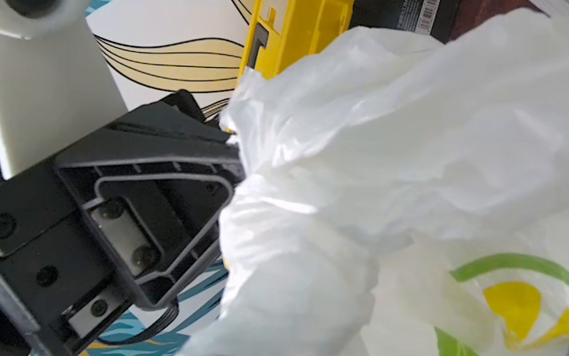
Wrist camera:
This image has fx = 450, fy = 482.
[INFO] camera depth of point (197, 37): 584 millimeters
[INFO] camera depth of point (15, 190): 180 millimeters
[INFO] camera depth of point (9, 172): 189 millimeters
[INFO] camera depth of point (285, 31): 415 millimeters
[INFO] camera depth of point (296, 28): 410 millimeters
